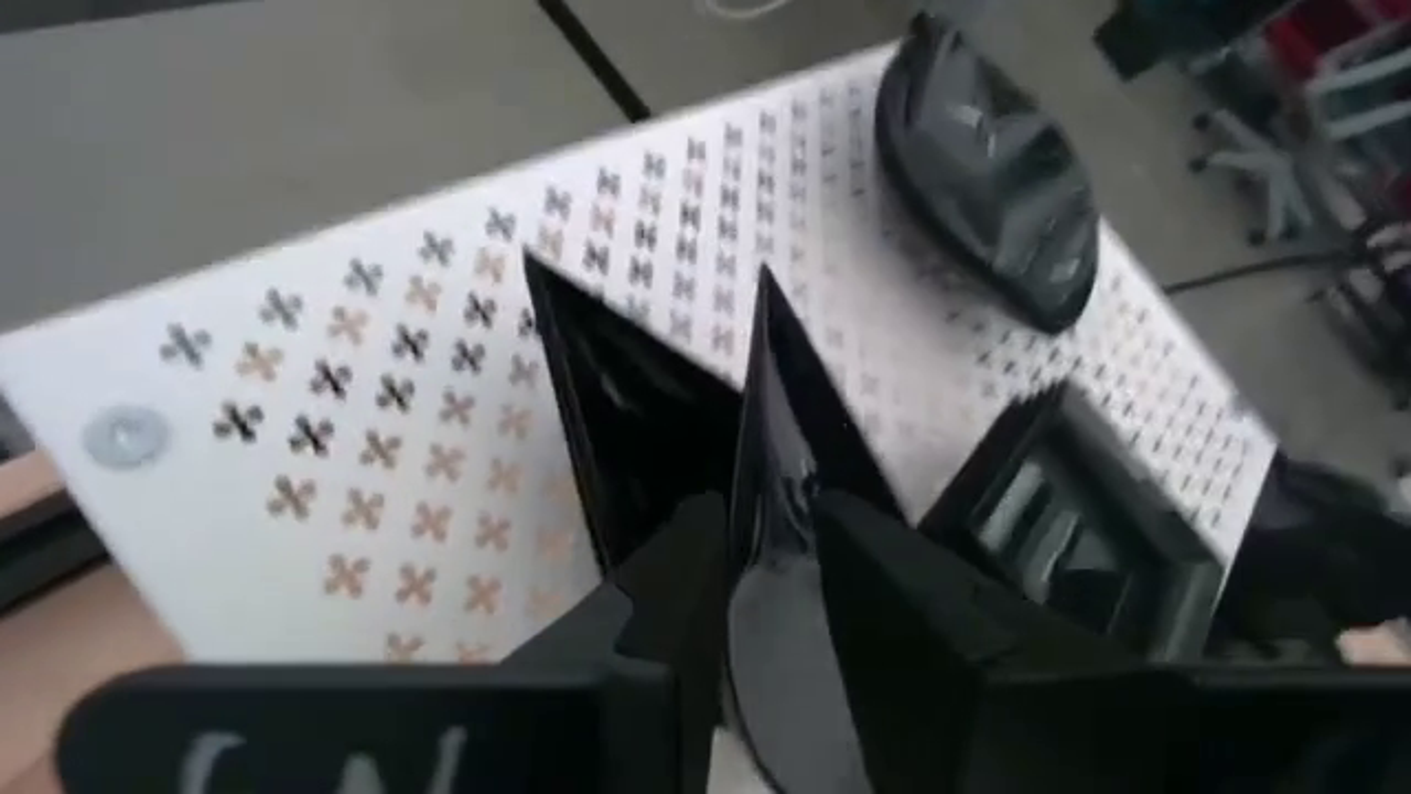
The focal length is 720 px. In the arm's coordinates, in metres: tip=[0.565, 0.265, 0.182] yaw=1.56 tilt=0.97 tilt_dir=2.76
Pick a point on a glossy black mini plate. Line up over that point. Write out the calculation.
Glossy black mini plate: at (777, 477)
Where the gripper would land: (777, 529)
Gap right in the image ≈ -0.001 m
Gap up in the image ≈ 0.007 m
Image right, in the arm's axes = (cos(yaw), sin(yaw)) = (cos(1.56), sin(1.56)) = (0.011, 1.000)
Image up, in the arm's axes = (-sin(yaw), cos(yaw)) = (-1.000, 0.011)
Move = gap right × image right + gap up × image up = -0.001 × (0.011, 1.000) + 0.007 × (-1.000, 0.011) = (-0.007, -0.001) m
Target = tip + move = (0.565, 0.265) + (-0.007, -0.001) = (0.558, 0.264) m
Distance to move = √((-0.007)² + (-0.001)²) = 0.007 m
Already lined up (within 0.02 m)? 0.007 < 0.02, so yes
